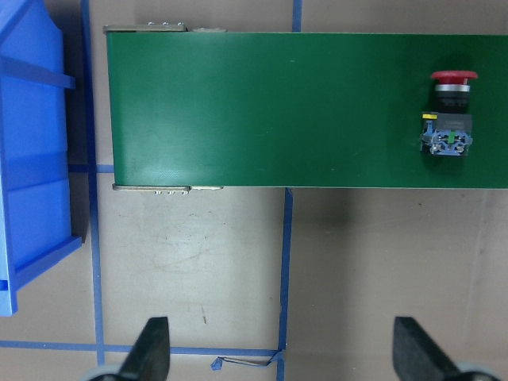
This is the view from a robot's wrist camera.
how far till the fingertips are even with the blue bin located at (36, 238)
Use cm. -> 21.6 cm more.
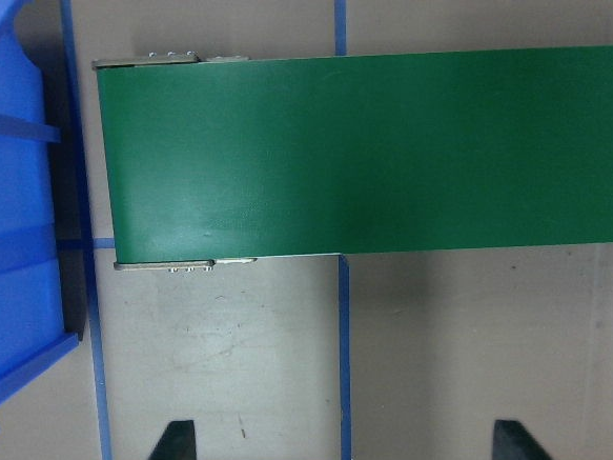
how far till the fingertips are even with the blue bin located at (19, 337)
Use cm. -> 22.5 cm more.
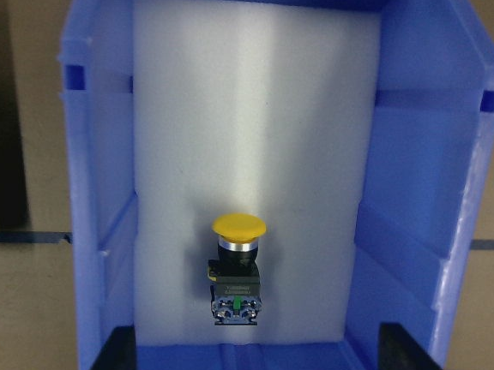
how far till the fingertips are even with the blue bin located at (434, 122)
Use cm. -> 10.9 cm more.
